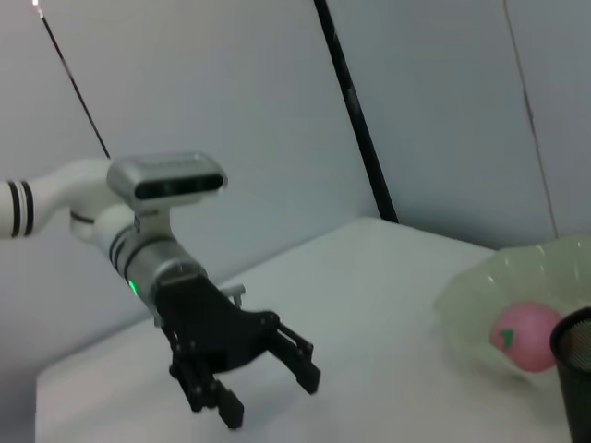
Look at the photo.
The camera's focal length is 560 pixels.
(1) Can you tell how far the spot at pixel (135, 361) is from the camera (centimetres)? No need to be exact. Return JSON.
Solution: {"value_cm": 77}
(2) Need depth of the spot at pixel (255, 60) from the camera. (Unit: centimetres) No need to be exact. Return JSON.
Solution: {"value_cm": 91}
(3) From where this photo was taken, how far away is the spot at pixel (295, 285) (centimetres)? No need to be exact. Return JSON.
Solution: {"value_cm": 84}
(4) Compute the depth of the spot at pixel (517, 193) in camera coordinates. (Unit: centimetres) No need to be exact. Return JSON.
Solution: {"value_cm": 69}
